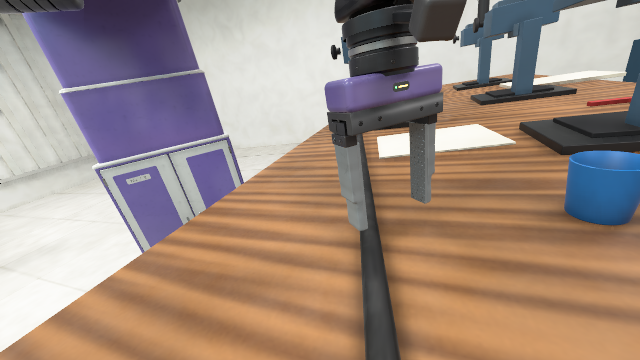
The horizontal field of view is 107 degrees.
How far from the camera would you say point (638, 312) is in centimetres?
17.1

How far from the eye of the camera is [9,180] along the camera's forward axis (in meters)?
4.214

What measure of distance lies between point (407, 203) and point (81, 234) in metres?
3.728

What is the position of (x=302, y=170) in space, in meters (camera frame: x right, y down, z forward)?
(-0.044, -0.024, 0.593)

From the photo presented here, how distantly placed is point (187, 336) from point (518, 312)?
0.282 m

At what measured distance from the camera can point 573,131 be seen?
0.463 metres

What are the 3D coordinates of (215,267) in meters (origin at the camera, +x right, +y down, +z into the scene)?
(-0.133, 0.112, 0.304)

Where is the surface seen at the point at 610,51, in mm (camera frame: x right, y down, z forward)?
(3698, -1636, 3031)

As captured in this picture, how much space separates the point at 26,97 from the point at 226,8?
406.9 cm

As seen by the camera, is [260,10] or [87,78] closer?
[87,78]

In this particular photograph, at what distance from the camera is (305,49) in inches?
167.78

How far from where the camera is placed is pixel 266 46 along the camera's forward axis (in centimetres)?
447.4

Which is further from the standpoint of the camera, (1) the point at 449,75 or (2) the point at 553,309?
(1) the point at 449,75

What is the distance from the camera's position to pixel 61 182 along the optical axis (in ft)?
16.021

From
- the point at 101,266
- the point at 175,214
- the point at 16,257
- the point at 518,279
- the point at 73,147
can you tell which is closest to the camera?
the point at 518,279

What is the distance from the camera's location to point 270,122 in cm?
511.4

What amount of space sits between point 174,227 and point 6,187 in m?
5.859

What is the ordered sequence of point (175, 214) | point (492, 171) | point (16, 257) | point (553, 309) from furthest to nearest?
1. point (16, 257)
2. point (175, 214)
3. point (492, 171)
4. point (553, 309)

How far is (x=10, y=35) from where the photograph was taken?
4313 mm

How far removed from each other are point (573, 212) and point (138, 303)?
0.502 meters

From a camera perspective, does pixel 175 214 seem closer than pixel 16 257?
Yes

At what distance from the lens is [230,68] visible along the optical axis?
4909 mm

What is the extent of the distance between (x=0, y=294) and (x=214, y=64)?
14.968 feet
